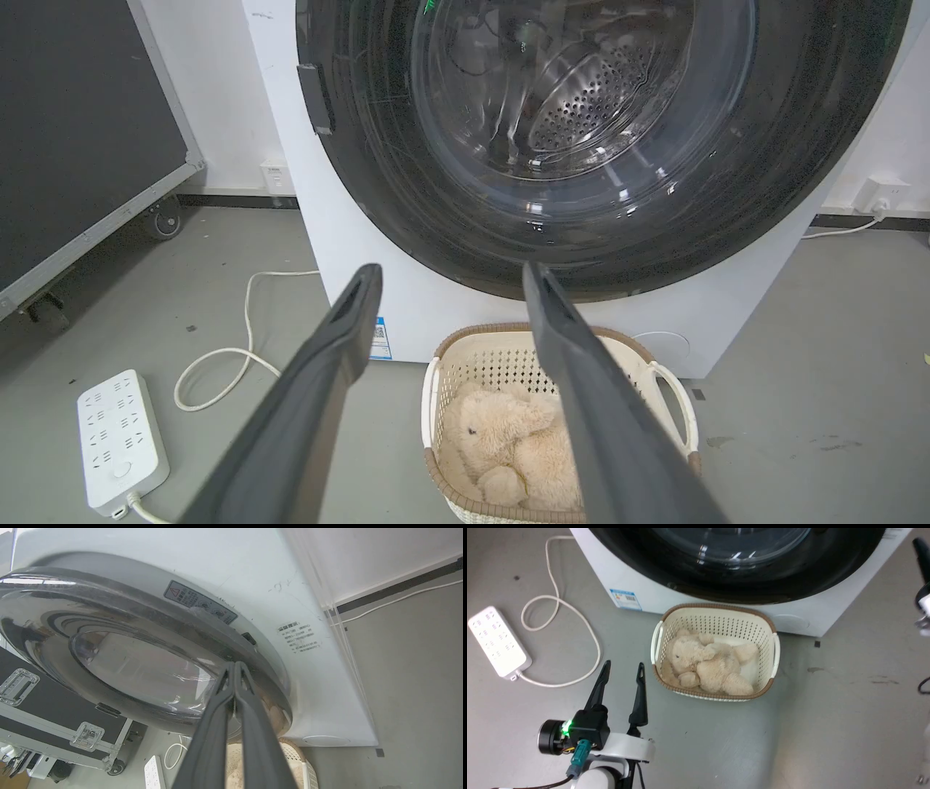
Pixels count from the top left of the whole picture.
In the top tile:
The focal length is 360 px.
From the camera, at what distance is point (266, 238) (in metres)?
0.97

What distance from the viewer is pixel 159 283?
831 millimetres

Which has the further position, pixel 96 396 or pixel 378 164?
pixel 96 396

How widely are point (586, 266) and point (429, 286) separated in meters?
0.21

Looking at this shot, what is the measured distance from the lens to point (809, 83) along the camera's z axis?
0.28 meters

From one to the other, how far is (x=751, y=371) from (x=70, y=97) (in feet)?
4.58

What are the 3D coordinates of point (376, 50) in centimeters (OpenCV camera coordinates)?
(-7.7, -18.2, 31.7)

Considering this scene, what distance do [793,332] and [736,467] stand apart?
1.172 ft

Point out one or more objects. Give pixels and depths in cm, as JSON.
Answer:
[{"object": "door", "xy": [407, 219], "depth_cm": 38.8}]

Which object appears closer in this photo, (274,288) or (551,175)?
(551,175)

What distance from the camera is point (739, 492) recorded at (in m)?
0.47

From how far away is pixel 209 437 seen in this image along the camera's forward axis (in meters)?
0.54

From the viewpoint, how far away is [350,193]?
1.234ft

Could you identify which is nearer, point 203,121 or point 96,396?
point 96,396

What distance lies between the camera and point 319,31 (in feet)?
0.94

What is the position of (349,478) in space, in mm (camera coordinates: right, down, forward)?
(-158, 314, 489)

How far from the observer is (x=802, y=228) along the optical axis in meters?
0.39

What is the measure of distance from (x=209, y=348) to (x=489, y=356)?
554 millimetres
